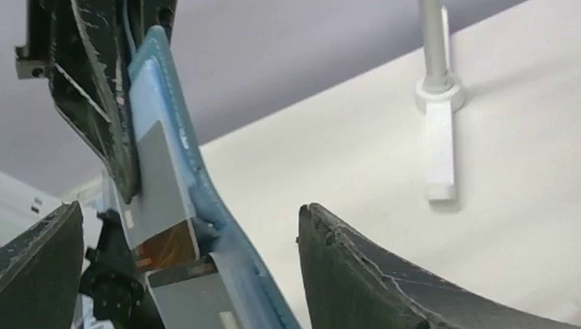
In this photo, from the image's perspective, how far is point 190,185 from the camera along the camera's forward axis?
194mm

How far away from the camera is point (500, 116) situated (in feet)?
2.277

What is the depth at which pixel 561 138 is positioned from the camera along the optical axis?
0.648 metres

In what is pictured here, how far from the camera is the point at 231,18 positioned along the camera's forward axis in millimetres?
752

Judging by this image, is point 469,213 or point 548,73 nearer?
point 469,213

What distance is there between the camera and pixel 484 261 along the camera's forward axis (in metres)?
0.564

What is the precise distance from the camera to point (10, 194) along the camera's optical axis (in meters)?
0.464

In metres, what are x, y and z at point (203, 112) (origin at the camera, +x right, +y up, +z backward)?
(-0.136, 0.080, -0.833)

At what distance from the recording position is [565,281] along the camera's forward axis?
53.1 cm

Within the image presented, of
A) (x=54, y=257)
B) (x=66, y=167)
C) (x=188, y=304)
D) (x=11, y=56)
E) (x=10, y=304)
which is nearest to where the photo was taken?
(x=10, y=304)

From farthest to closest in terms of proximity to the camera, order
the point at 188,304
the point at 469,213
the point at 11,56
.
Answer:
the point at 11,56, the point at 469,213, the point at 188,304

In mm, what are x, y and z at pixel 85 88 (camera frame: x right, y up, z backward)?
(-98, 36, -247)

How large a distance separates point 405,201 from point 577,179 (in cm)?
16.6

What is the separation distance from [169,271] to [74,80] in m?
0.103

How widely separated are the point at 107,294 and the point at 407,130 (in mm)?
420

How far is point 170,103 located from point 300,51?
64.0cm

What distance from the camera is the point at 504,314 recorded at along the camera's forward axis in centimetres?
8.3

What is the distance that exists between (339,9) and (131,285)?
49.9 cm

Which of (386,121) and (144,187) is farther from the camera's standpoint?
(386,121)

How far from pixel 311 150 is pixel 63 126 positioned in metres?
0.365

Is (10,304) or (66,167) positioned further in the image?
(66,167)

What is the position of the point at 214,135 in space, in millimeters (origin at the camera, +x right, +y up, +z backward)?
(-123, 47, -864)

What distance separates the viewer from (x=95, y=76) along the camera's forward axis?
223 mm
